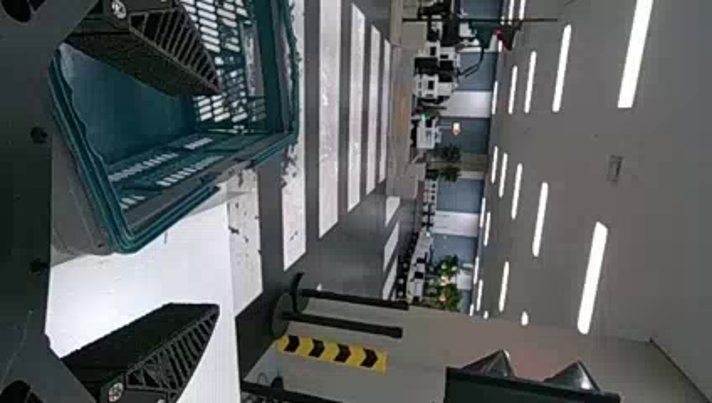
distance from the surface at (591, 36) to the surface at (313, 336):
4.80 meters
estimated depth of the surface at (313, 336):
2.67 meters
Euclidean the surface at (442, 321)–the surface at (591, 177):
2.60 meters
